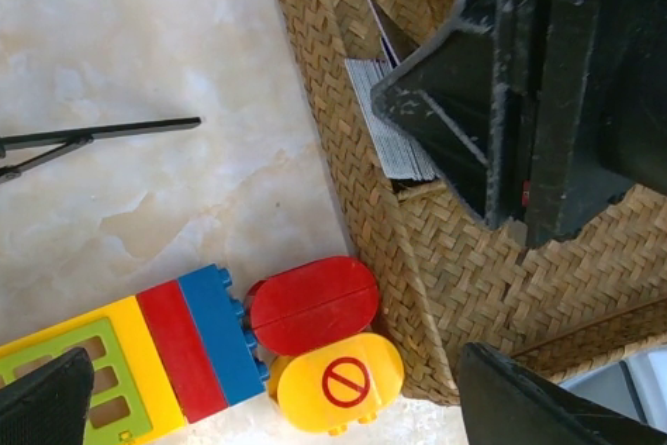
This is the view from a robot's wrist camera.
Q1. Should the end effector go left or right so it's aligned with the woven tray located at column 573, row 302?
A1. right

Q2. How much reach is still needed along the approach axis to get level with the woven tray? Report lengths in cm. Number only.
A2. 13.2

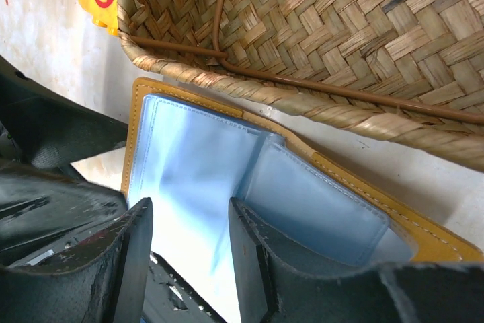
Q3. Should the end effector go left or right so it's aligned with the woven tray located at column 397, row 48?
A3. right

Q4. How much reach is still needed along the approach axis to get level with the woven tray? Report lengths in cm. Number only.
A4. 1.3

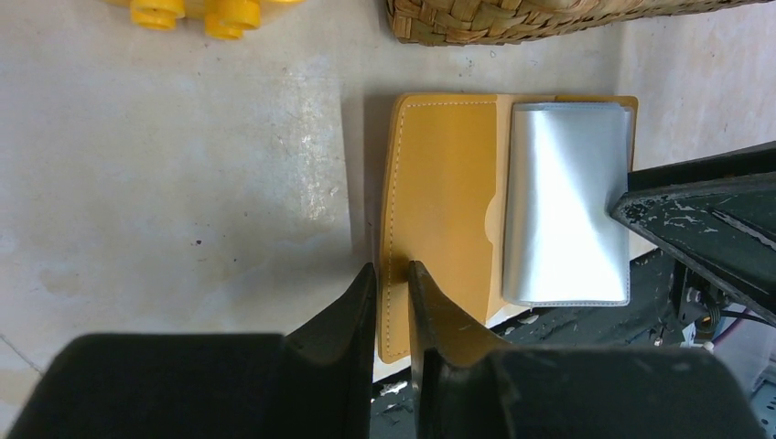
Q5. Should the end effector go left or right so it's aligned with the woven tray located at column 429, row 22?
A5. right

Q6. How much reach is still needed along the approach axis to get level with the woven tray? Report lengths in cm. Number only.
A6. 4.2

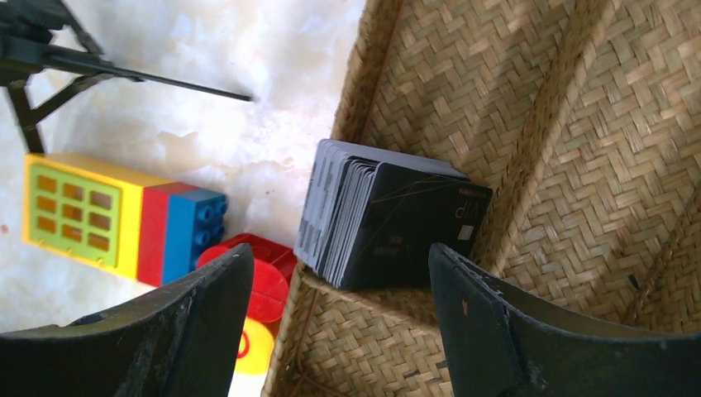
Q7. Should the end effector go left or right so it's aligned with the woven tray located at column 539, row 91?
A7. right

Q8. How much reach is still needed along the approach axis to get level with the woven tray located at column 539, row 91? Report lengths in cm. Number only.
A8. 8.0

